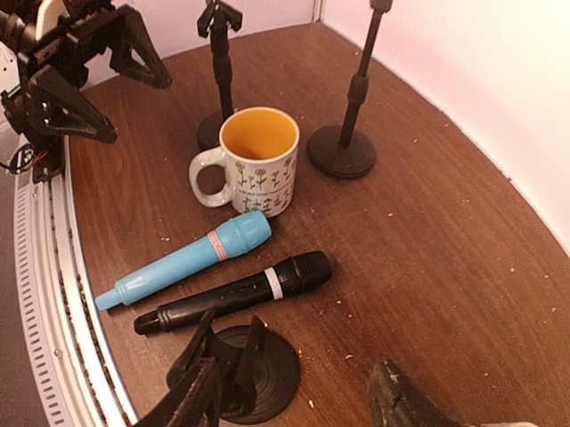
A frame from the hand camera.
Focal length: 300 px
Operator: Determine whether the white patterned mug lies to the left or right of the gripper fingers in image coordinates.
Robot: left
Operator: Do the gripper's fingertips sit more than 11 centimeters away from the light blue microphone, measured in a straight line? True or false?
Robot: true
